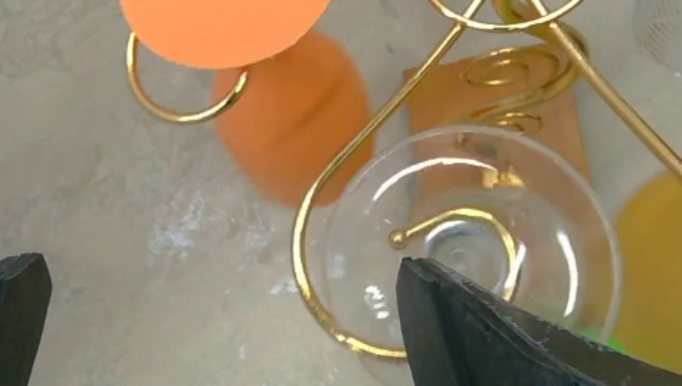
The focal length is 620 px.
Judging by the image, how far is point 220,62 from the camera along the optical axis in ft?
0.617

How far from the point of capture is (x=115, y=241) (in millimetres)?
559

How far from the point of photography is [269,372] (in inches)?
20.67

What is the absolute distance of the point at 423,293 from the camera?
0.131 meters

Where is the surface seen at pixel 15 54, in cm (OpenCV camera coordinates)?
(-34.3, -14.6, 60.6)

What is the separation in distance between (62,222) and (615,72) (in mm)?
500

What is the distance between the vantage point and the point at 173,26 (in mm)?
195

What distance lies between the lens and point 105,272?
0.557 m

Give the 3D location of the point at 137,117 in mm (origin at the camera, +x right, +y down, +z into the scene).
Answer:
(-196, -73, 574)

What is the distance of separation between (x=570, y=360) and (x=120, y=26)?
59.2 centimetres

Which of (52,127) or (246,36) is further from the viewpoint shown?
(52,127)

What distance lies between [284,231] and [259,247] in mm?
26

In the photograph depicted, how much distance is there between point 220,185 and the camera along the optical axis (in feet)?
1.814

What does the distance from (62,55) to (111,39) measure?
0.057m

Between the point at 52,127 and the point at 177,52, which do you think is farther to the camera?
the point at 52,127

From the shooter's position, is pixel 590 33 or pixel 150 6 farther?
pixel 590 33

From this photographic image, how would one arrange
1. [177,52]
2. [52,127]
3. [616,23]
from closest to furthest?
[177,52]
[616,23]
[52,127]

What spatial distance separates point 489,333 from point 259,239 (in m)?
0.452

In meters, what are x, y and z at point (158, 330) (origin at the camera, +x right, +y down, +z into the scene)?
(-0.163, 0.123, 0.542)

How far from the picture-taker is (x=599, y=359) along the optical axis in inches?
3.57

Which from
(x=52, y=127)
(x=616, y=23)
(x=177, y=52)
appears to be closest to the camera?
(x=177, y=52)

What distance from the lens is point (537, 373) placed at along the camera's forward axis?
0.084 metres

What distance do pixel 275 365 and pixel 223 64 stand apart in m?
0.384
